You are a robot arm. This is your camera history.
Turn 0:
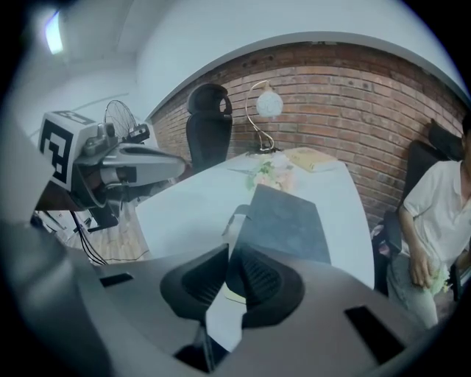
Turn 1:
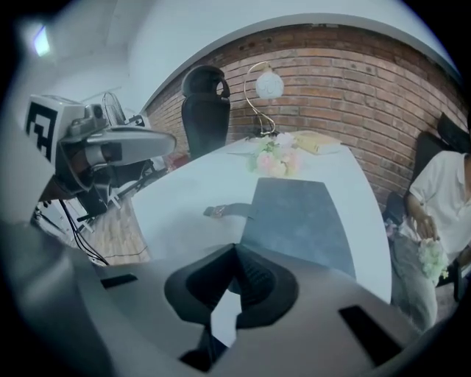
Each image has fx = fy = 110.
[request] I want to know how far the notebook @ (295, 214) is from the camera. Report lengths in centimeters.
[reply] Close to 16.4 centimetres.
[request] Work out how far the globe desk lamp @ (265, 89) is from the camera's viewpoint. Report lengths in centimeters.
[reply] Approximately 38.1 centimetres.
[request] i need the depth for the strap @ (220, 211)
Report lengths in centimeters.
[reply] Approximately 20.4 centimetres.
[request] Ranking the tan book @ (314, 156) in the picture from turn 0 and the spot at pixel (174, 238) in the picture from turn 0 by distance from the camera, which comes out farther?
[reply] The tan book @ (314, 156) in the picture from turn 0 is farther.
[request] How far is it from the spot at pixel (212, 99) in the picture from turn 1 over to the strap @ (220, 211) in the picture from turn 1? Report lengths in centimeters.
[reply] It's about 51.0 centimetres.
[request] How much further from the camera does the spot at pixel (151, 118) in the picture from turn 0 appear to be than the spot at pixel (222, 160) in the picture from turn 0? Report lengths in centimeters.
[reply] The spot at pixel (151, 118) in the picture from turn 0 is 92.4 centimetres farther back.
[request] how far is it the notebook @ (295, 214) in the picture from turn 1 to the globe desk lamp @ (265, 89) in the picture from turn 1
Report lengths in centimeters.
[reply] About 52.8 centimetres.
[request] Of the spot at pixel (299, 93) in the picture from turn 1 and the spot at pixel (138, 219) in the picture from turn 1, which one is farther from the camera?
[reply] My answer is the spot at pixel (299, 93) in the picture from turn 1.
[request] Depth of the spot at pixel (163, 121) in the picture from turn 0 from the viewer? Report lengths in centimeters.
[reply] About 146.4 centimetres.
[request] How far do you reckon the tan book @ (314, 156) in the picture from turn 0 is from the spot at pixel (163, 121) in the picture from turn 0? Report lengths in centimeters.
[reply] approx 210.0 centimetres
